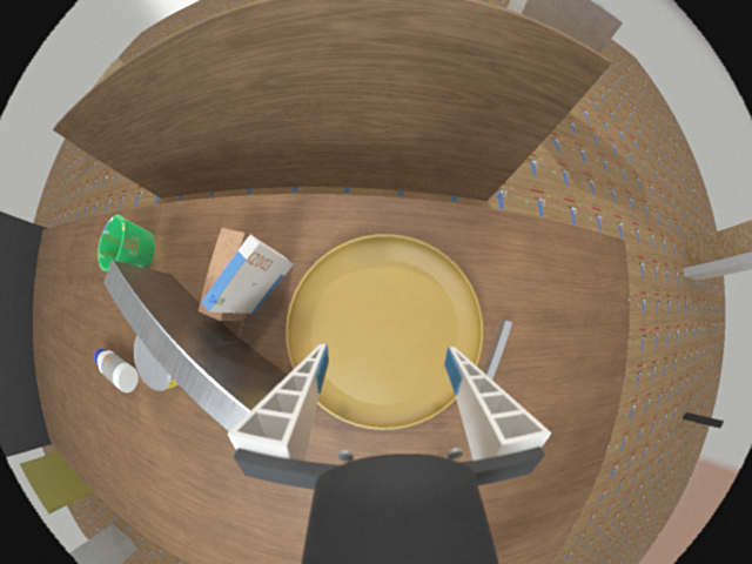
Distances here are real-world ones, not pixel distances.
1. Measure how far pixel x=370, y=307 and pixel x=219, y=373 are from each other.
roughly 0.159 m
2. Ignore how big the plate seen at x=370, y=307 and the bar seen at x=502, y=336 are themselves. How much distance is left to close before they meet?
roughly 0.020 m
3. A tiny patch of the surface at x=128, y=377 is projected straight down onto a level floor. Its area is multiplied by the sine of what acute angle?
roughly 0°
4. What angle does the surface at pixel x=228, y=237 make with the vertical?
roughly 90°
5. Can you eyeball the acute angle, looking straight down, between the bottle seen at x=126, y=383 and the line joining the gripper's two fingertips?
roughly 10°
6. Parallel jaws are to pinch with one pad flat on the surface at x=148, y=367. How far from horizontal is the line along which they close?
roughly 90°
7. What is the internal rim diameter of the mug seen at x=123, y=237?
roughly 0.071 m
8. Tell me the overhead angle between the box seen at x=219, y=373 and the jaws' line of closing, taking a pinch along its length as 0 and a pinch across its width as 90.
roughly 30°
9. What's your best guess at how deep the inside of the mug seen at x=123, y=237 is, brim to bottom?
roughly 0.063 m
